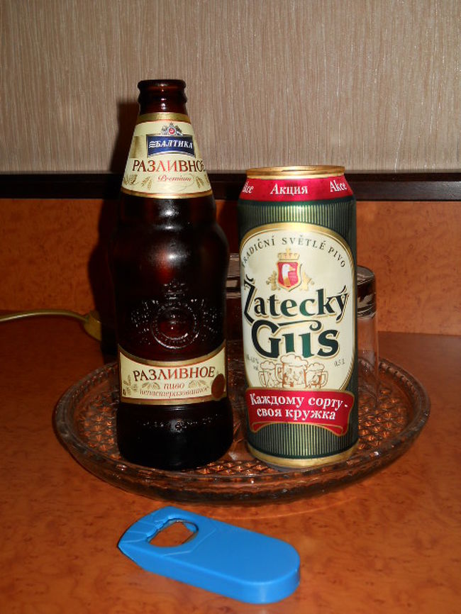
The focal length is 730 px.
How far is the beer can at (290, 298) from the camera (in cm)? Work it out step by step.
Opposite edges: (296, 167), (300, 467)
Actual size ≈ 17.5 cm
Size in the image = sqrt((300 - 296)^2 + (467 - 167)^2) = 300 px
Distance from the camera = focal length * actual size / size in the image = 730 * 17.5 / 300 = 42.6 cm
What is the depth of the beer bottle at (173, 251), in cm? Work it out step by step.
Opposite edges: (164, 79), (176, 468)
Actual size ≈ 22.6 cm
Size in the image = sqrt((176 - 164)^2 + (468 - 79)^2) = 389 px
Distance from the camera = focal length * actual size / size in the image = 730 * 22.6 / 389 = 42.4 cm
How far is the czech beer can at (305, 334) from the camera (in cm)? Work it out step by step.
Opposite edges: (296, 167), (300, 466)
Actual size ≈ 17.4 cm
Size in the image = sqrt((300 - 296)^2 + (466 - 167)^2) = 299 px
Distance from the camera = focal length * actual size / size in the image = 730 * 17.4 / 299 = 42.5 cm
